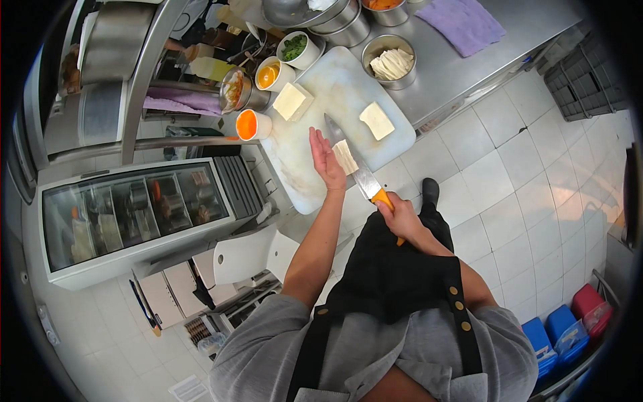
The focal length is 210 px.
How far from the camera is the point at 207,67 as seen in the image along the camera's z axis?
1.558 ft

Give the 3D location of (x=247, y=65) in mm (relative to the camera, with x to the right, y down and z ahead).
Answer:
(-244, -425, 546)

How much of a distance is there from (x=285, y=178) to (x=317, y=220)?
0.216m

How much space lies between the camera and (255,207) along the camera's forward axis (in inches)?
61.55

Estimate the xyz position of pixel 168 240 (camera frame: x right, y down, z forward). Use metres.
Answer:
(-0.992, 0.285, 1.040)

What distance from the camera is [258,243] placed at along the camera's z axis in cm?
120.7

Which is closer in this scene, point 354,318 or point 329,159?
point 354,318

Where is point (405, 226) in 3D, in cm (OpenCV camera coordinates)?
(17.5, 6.6, 41.2)

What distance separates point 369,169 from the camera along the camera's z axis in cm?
48.5

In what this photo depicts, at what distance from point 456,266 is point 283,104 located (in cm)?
54.1

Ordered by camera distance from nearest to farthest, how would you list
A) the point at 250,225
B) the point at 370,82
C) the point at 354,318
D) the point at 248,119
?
the point at 354,318 → the point at 370,82 → the point at 248,119 → the point at 250,225

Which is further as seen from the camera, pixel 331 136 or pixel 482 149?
pixel 482 149

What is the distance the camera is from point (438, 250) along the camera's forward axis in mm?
367

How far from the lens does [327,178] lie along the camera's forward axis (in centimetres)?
45.5

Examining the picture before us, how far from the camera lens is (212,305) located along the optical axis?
39.36 inches

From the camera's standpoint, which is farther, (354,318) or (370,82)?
(370,82)

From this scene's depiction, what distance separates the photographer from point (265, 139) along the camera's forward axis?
629mm

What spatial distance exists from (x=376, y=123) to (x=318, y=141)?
0.143 metres

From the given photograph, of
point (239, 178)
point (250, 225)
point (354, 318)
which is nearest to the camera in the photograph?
point (354, 318)

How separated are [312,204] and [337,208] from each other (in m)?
0.136

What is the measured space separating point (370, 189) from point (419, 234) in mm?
157

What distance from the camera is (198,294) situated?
3.281 feet

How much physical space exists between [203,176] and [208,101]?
1.000 meters
